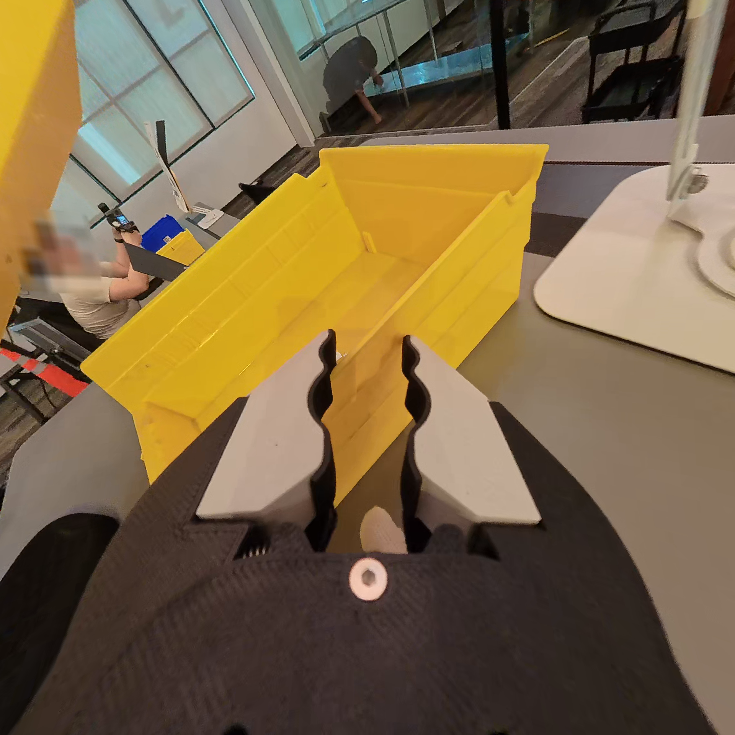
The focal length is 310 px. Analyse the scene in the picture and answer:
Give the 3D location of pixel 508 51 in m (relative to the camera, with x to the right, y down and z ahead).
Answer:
(1.400, -3.131, 3.052)

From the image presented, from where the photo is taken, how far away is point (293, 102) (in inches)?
161.37

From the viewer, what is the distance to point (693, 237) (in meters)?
0.202

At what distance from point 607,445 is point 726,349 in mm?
79

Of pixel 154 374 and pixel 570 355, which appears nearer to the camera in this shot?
pixel 570 355

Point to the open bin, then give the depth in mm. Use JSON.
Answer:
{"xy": [318, 286], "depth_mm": 340}

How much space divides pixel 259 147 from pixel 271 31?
119.4cm

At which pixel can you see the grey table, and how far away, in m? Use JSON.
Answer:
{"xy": [577, 457], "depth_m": 0.165}

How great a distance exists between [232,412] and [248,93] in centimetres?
567.2

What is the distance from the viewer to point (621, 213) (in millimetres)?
236

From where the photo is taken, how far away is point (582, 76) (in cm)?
249.0

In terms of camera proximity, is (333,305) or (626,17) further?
(626,17)

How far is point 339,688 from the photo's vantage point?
1.55 inches

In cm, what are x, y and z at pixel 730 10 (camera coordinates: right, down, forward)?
(169.8, -167.0, 144.1)

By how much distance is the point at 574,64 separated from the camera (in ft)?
8.722

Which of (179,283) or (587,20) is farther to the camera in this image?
(587,20)

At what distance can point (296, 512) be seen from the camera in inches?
2.68

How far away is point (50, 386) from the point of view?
134.70 inches

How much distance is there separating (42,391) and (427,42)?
6563 millimetres
